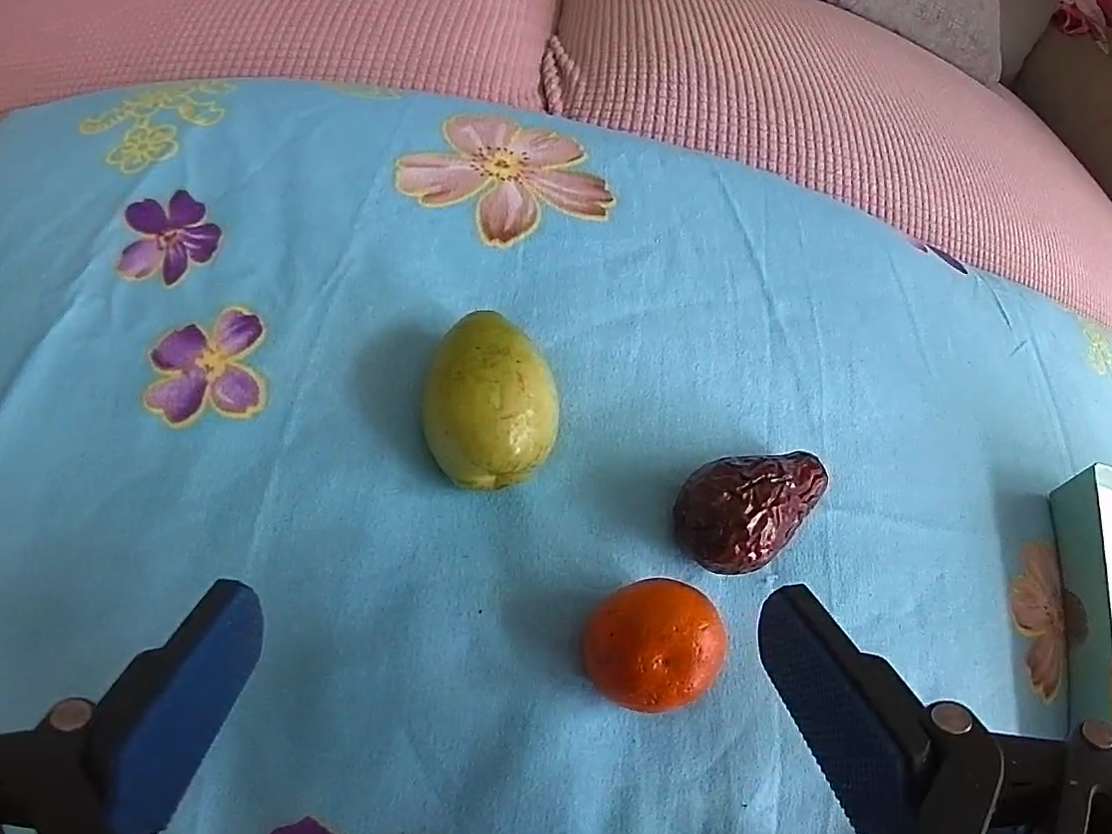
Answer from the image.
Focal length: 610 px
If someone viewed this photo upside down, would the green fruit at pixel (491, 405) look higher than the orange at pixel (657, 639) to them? no
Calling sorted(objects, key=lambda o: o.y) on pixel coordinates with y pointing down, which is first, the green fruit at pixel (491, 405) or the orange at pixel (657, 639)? the green fruit
